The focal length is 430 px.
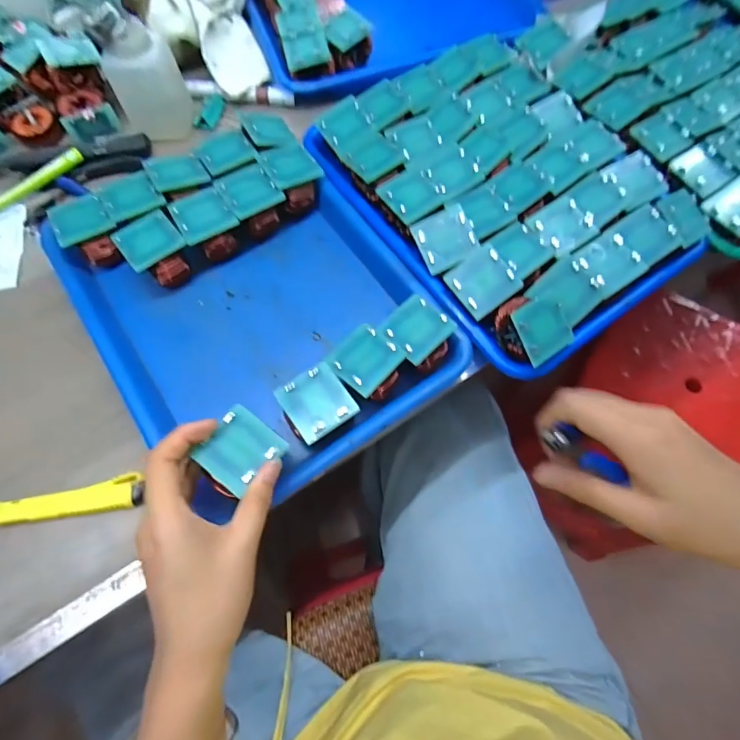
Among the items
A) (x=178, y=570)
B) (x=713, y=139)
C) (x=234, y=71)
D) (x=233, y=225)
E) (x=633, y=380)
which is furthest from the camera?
(x=633, y=380)

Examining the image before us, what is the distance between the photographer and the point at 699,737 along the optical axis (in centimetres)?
86.4

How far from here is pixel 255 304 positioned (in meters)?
0.389

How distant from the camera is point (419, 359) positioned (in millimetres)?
321

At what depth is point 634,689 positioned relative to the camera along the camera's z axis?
37.81 inches

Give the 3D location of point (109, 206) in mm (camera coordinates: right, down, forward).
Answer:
(-225, -142, 369)

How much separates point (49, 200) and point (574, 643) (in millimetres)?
668

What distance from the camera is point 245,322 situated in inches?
15.01

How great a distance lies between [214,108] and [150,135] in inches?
2.92

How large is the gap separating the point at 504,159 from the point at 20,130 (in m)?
0.492

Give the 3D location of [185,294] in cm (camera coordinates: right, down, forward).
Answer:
(-16.7, -6.8, 38.5)

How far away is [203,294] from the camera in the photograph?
1.273 ft

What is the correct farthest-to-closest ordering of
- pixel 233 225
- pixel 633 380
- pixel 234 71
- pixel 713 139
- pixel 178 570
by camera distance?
pixel 633 380 > pixel 234 71 > pixel 713 139 > pixel 233 225 > pixel 178 570

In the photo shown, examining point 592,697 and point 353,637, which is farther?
point 353,637

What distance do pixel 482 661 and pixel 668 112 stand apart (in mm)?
562

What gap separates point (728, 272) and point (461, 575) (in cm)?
149.1

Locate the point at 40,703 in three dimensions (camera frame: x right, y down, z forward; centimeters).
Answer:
(-83.9, 84.9, 108.3)

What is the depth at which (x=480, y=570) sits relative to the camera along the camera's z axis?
0.398m

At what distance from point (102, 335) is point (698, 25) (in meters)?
0.697

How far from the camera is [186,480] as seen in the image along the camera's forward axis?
0.271 meters

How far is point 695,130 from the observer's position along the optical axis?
16.44 inches

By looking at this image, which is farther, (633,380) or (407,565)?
(633,380)
